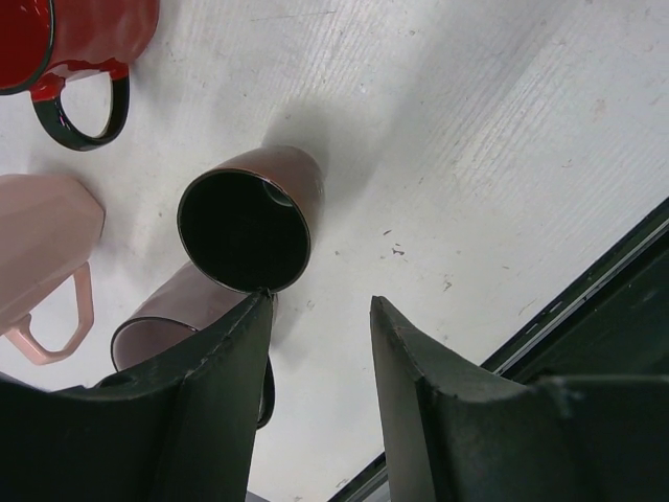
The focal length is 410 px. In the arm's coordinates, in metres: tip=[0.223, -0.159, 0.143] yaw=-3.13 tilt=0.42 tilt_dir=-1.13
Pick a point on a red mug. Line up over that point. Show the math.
Red mug: pixel (56, 42)
Where the gripper would land: (365, 185)
Gap right in the image ≈ -0.120 m
Gap up in the image ≈ 0.082 m
Image right, in the arm's axes = (cos(yaw), sin(yaw)) = (cos(-3.13), sin(-3.13)) = (-1.000, -0.012)
Image up, in the arm's axes = (-sin(yaw), cos(yaw)) = (0.012, -1.000)
Move = gap right × image right + gap up × image up = -0.120 × (-1.000, -0.012) + 0.082 × (0.012, -1.000) = (0.121, -0.081) m
Target = tip + move = (0.223, -0.159) + (0.121, -0.081) = (0.344, -0.240) m
Distance to move = √(0.121² + (-0.081)²) = 0.146 m
Lined up before the move (within 0.02 m)? 0.146 ≥ 0.02, so no
